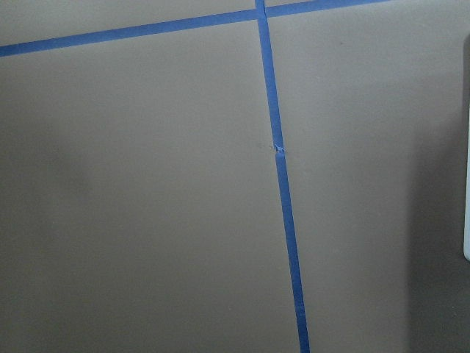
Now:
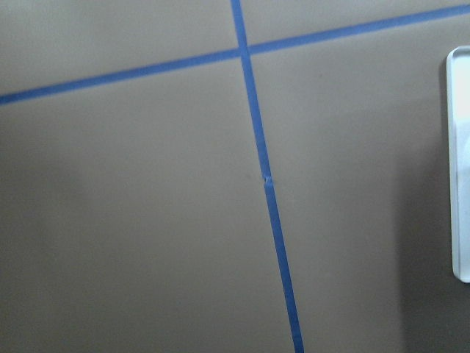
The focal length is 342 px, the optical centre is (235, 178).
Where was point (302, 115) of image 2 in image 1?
[319, 83]
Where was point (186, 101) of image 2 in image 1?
[197, 63]
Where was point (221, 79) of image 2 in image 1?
[236, 40]
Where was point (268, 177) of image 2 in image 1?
[280, 147]
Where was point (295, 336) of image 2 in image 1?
[299, 313]
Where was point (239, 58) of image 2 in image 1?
[255, 19]
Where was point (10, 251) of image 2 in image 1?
[4, 213]
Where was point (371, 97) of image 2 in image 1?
[392, 68]
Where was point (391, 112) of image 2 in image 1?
[411, 86]
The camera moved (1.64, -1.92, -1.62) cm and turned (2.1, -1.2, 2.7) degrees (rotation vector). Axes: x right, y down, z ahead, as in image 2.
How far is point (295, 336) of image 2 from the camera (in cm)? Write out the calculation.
Match in image 1: (299, 313)
Lens distortion: small
Without the rotation = (299, 313) rotated by (-2.1, 1.2, -2.7) degrees = (314, 325)
Disparity in x = 314 - 295 = 19 px
Pixels from centre = 314 - 235 = 79 px
Depth = (focal length · move right - pixels from centre · move ahead) / disparity = (342 · 1.64 - 79 · (-1.62)) / 19 = (560.88 - (-127.98)) / 19 = 688.86 / 19 = 36.3 cm
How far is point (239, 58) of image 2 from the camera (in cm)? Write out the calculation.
Match in image 1: (255, 19)
Lens distortion: small
Without the rotation = (255, 19) rotated by (-2.1, 1.2, -2.7) degrees = (255, 33)
Disparity in y = 33 - 58 = -25 px
Pixels from centre = 33 - 178 = -145 px
Depth = (focal length · move down - pixels from centre · move ahead) / disparity = (342 · (-1.92) - (-145) · (-1.62)) / (-25) = (-656.64 - 234.9) / (-25) = -891.54 / (-25) = 35.7 cm
